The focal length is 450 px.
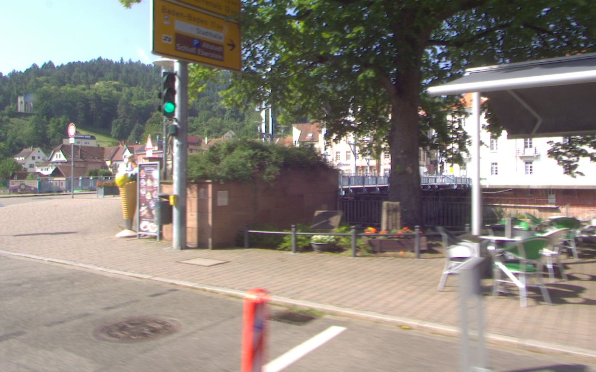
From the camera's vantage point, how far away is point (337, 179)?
44.4 ft

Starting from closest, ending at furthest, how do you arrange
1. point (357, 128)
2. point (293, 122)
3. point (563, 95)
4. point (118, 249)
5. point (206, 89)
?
1. point (563, 95)
2. point (118, 249)
3. point (206, 89)
4. point (357, 128)
5. point (293, 122)

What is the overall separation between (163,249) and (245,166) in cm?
250

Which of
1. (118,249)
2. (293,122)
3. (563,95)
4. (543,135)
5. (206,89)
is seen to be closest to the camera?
(563,95)

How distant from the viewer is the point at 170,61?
414 inches

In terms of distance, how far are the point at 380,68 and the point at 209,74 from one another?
4.43m

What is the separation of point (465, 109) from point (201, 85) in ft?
24.7

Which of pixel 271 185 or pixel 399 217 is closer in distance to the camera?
pixel 399 217

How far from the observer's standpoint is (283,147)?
11548 mm

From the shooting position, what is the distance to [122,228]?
12.2 metres

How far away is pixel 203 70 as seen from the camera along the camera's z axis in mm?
11791

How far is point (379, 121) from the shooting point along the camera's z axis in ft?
41.4

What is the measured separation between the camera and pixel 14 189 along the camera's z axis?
93.7 feet

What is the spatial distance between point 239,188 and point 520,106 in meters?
6.04

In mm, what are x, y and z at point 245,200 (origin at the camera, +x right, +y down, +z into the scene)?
(-1172, 319, 10220)

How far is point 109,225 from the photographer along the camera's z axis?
12599 mm

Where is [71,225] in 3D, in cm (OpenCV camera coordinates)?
(-606, 102, 1235)

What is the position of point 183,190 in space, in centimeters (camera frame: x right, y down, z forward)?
(-233, 8, 929)

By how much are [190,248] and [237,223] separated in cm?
114

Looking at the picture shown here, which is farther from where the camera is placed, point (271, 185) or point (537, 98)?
point (271, 185)

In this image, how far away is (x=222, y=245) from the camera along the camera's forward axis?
9.60 metres

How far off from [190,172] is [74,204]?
9.42 meters

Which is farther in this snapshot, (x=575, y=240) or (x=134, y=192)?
(x=134, y=192)
